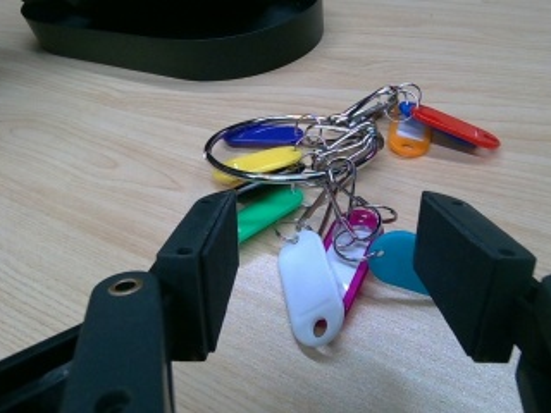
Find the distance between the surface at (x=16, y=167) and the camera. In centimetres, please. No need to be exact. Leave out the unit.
23
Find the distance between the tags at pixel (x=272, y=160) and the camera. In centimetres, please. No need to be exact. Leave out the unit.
19
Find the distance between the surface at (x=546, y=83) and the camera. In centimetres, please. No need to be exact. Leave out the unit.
22
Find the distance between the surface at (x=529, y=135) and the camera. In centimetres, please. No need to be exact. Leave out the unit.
19
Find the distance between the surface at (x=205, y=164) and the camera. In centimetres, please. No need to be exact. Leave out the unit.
21
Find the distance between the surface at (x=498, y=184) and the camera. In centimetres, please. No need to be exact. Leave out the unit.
17
